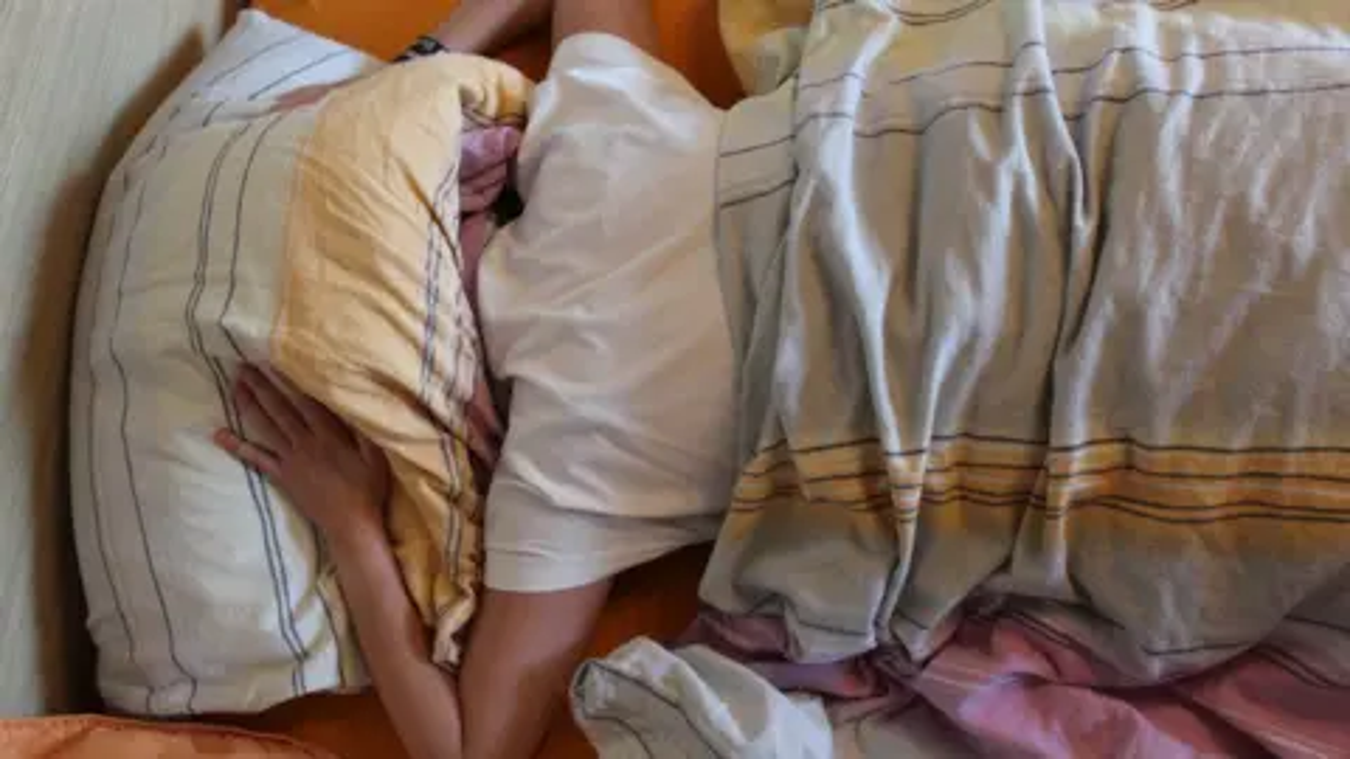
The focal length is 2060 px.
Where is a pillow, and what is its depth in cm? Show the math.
Position in the image: (302, 307)
Edge pixels: (195, 712), (347, 49)
Size in the image = √((347 - 195)² + (712 - 49)²) = 680 px
Physical size ≈ 60.3 cm
Distance = focal length · physical size / size in the image = 2060 · 60.3 / 680 = 182.7 cm
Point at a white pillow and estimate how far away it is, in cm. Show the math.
Position in the image: (150, 445)
Edge pixels: (195, 709), (240, 18)
Size in the image = √((240 - 195)² + (709 - 18)²) = 692 px
Physical size ≈ 61.7 cm
Distance = focal length · physical size / size in the image = 2060 · 61.7 / 692 = 183.7 cm
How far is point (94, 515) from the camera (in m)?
1.83
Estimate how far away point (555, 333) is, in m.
1.84
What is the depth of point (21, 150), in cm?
181.9
